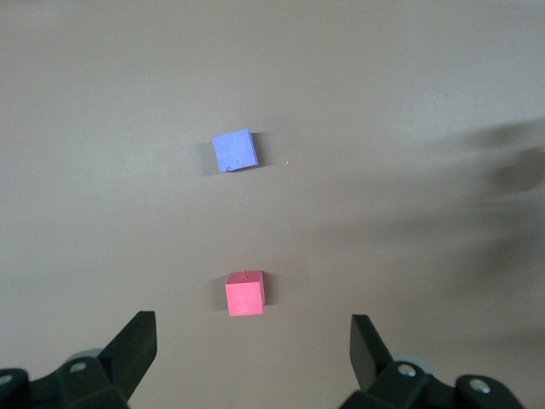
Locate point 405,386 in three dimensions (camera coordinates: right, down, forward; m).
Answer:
(0.039, 0.053, 0.097)

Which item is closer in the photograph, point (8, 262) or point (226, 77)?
point (226, 77)

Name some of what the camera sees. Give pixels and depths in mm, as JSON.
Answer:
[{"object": "purple-blue cube", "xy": [234, 151], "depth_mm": 544}, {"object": "red-pink cube", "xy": [245, 294], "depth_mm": 575}]

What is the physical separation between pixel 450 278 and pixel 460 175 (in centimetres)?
19.2

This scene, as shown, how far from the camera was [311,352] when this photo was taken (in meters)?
0.645

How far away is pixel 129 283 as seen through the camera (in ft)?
2.080

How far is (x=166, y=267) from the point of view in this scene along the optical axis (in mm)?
628

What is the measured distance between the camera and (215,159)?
600mm

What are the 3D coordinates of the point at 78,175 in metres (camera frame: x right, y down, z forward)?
(-0.365, -0.060, 0.609)

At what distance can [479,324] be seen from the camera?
24.75 inches

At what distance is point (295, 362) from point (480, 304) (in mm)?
373

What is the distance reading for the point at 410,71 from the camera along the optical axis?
0.572m

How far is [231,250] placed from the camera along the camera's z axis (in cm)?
62.1

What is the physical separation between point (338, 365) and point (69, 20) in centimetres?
80.4

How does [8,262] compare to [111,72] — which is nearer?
[111,72]

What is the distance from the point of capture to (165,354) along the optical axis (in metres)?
0.652

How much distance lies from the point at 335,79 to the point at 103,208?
0.485m

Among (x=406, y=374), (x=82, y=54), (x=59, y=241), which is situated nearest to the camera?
(x=406, y=374)
